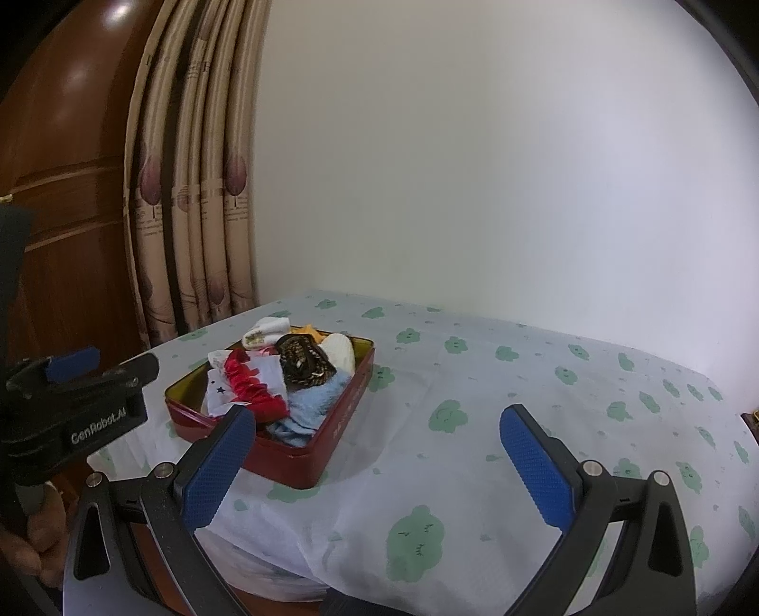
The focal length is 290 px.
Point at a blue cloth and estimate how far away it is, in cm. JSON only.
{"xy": [309, 405], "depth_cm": 26.8}
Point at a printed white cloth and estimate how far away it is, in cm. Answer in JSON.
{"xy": [420, 516], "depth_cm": 20.0}
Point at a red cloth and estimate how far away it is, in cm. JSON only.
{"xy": [267, 407], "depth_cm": 22.2}
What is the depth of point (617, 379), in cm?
40.4
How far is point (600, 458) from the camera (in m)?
0.24
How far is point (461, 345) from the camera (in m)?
0.53
